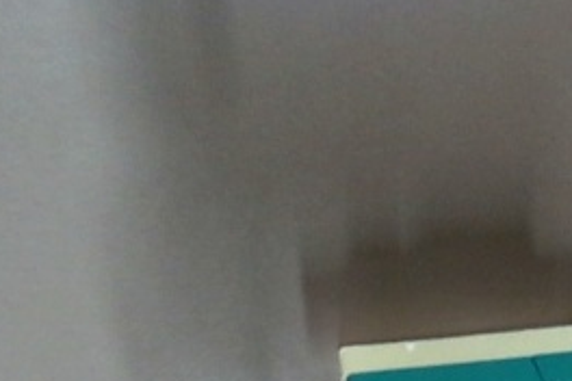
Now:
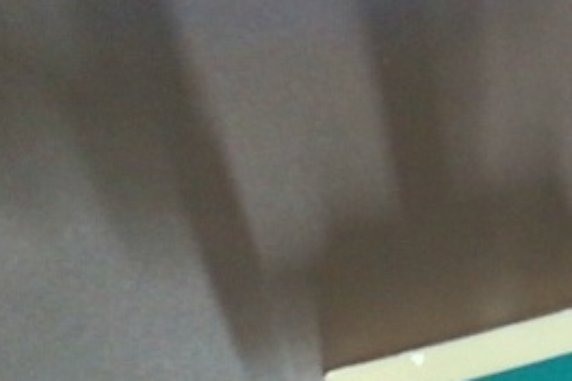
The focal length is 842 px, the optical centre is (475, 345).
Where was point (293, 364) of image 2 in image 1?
[317, 339]
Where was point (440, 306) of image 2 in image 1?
[432, 311]
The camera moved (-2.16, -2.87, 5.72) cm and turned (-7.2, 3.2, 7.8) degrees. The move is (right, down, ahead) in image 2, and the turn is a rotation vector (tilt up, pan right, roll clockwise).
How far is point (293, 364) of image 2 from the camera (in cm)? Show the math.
Same point in image 1: (317, 339)
Lens distortion: small
With the camera's turn undone = (317, 339) rotated by (7.2, -3.2, -7.8) degrees = (260, 257)
Disparity in y = 257 - 364 = -107 px
Pixels from centre = 257 - 345 = -88 px
Depth = (focal length · move down - pixels from centre · move ahead) / disparity = (842 · (-2.87) - (-88) · 5.72) / (-107) = (-2416.54 - (-503.36)) / (-107) = -1913.18 / (-107) = 17.9 cm
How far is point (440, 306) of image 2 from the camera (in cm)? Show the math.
Same point in image 1: (432, 311)
Lens distortion: small
With the camera's turn undone = (432, 311) rotated by (7.2, -3.2, -7.8) degrees = (372, 213)
Disparity in y = 213 - 306 = -93 px
Pixels from centre = 213 - 345 = -132 px
Depth = (focal length · move down - pixels from centre · move ahead) / disparity = (842 · (-2.87) - (-132) · 5.72) / (-93) = (-2416.54 - (-755.04)) / (-93) = -1661.5 / (-93) = 17.9 cm
